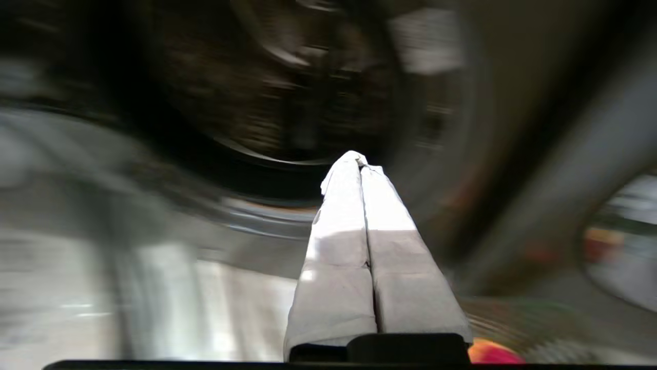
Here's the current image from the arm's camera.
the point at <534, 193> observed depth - 16 in
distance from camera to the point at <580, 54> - 10 in
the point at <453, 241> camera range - 21 in
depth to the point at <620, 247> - 16 in
